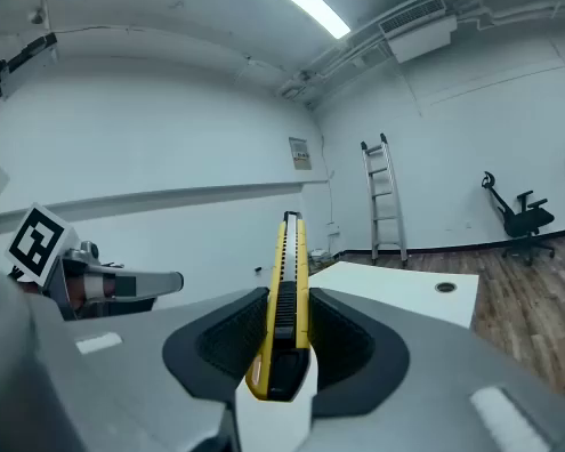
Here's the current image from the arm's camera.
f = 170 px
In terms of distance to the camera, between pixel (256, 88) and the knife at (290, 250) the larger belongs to pixel (256, 88).
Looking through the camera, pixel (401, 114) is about 1.9 m away.
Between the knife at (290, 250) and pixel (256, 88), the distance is 3.2 m.
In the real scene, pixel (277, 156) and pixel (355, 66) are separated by 2.1 m, point to point.
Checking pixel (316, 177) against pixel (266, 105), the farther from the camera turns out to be pixel (316, 177).
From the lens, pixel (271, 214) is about 2.4 m away.
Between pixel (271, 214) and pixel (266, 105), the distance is 1.8 m.
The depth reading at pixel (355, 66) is 2.1 m.
